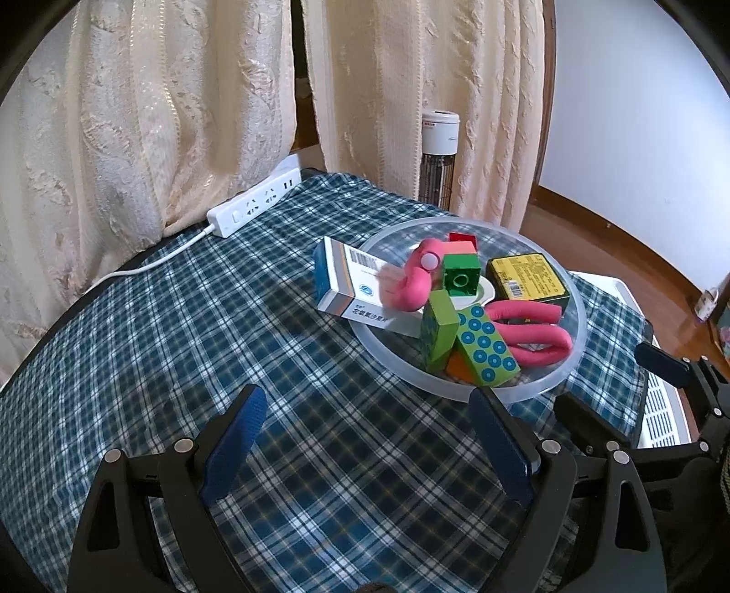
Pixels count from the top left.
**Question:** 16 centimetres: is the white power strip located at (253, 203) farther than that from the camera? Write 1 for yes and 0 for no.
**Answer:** 1

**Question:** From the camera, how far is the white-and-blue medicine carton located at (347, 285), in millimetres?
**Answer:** The white-and-blue medicine carton located at (347, 285) sits about 183 millimetres away.

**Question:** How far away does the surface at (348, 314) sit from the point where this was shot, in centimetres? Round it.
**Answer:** The depth is 19 centimetres.

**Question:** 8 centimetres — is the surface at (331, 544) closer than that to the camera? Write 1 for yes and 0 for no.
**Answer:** 0

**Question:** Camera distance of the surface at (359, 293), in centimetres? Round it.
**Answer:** It's 18 centimetres away.

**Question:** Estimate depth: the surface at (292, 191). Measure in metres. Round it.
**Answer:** About 0.44 metres.

